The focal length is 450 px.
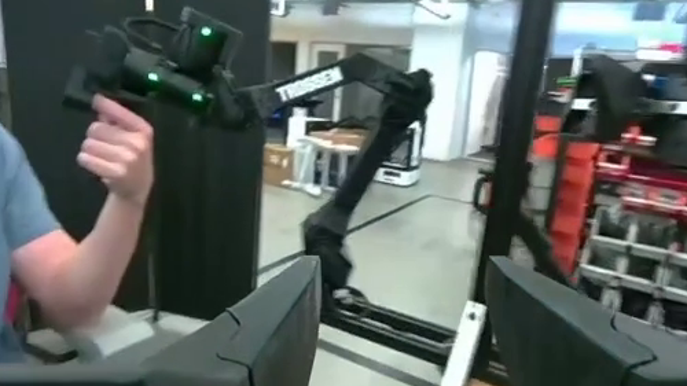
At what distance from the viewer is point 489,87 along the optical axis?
5001mm

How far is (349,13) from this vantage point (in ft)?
16.32

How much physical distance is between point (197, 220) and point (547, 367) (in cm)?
205.4

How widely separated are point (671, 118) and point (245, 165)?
67.71 inches

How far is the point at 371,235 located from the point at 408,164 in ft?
6.19

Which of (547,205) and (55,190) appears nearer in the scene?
(55,190)

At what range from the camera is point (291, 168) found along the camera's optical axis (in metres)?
4.55

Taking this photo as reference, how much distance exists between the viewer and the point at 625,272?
72.51 inches

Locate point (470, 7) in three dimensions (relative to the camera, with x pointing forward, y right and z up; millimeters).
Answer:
(4810, 1393, 2028)

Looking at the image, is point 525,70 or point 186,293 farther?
point 186,293

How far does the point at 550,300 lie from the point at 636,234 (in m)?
2.12

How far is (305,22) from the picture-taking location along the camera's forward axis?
5.04 meters

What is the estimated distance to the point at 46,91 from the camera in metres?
1.70

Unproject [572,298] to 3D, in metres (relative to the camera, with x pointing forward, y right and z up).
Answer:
(0.078, 0.041, -0.019)

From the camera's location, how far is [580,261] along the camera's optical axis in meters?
2.00

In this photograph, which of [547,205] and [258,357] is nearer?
[258,357]

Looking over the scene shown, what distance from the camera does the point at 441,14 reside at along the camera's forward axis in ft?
15.97
